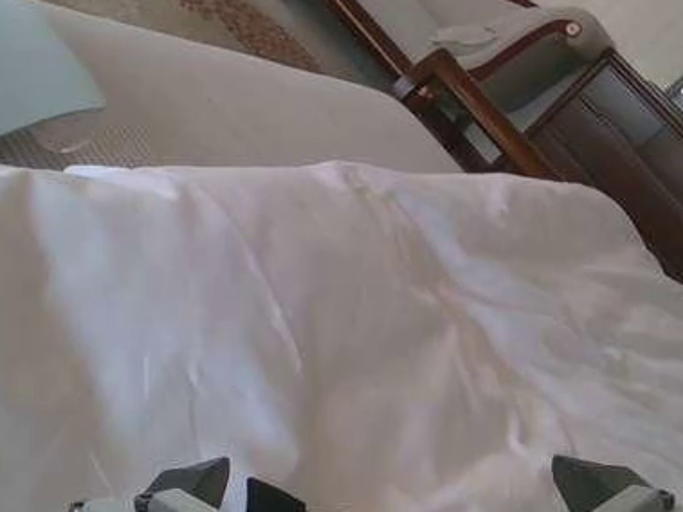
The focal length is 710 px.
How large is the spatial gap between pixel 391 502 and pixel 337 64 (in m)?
2.943

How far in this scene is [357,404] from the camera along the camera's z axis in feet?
1.258

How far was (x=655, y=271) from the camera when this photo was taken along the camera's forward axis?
134.1cm

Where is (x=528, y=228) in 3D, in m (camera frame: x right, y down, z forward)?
(0.228, -0.033, 0.865)

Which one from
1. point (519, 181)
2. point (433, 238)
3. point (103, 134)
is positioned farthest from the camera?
point (519, 181)

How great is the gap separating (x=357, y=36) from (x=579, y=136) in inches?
42.60

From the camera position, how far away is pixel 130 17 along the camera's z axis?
2.074 meters

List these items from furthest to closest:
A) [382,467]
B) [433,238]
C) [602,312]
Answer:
[602,312]
[433,238]
[382,467]

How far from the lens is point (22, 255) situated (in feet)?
0.861

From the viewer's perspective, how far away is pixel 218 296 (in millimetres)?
327

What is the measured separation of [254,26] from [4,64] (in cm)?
225.1

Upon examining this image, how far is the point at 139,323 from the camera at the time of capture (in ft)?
0.951

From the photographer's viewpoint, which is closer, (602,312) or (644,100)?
(602,312)

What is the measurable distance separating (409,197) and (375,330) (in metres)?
0.237

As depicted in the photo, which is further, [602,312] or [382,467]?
[602,312]

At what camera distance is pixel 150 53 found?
940mm

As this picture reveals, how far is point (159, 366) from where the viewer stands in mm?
289

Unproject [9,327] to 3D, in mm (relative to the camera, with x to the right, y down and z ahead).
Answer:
(-113, 24, 242)

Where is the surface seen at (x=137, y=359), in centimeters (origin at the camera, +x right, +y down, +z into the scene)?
(-8.1, 4.1, 28.2)

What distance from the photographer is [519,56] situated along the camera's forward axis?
2815 mm

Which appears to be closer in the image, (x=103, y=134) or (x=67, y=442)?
(x=67, y=442)

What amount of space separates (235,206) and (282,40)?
102.52 inches

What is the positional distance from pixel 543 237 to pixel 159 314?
0.700 metres
